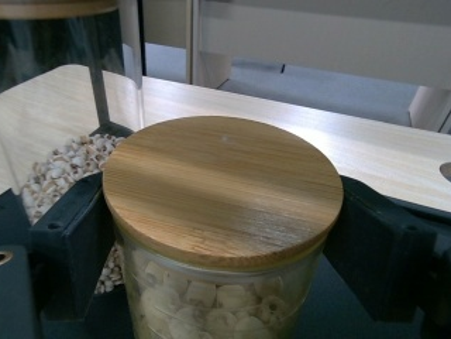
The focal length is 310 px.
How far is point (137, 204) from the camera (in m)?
0.076
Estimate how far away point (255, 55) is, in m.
1.782
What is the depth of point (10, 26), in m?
0.100
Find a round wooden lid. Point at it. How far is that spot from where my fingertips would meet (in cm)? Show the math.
Where the fingertips would meet: pixel (212, 187), depth ≈ 11.2 cm
Round wooden lid: pixel (223, 189), depth ≈ 8.2 cm
Forward = object depth - fingertip depth = 8.2 - 11.2 = -3.0 cm
Right of the fingertips ≈ 0.1 cm
Down from the fingertips ≈ -0.1 cm
Total distance = √(forward² + right² + down²) = √((-3.0)² + 0.1² + (-0.1)²) = 3.0 cm
